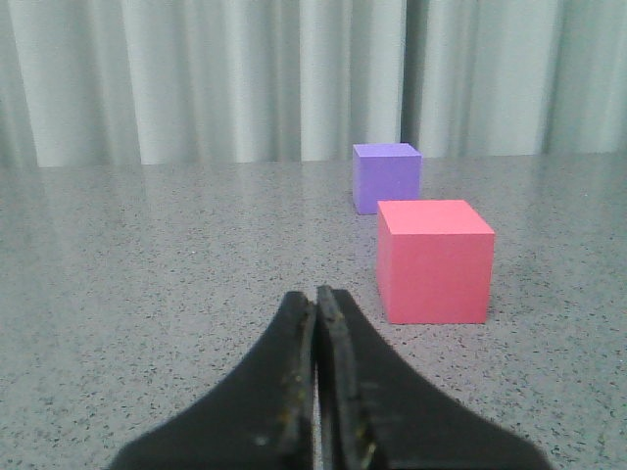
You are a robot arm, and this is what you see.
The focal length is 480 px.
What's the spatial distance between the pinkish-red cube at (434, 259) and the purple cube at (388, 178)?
~19.9 cm.
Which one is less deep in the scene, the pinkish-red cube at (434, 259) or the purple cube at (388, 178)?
The pinkish-red cube.
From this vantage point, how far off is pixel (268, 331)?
~9.7 cm.
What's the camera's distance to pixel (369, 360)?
~8.4 cm.
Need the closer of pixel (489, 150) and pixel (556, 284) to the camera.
Pixel (556, 284).
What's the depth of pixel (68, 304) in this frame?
~32.4 cm.
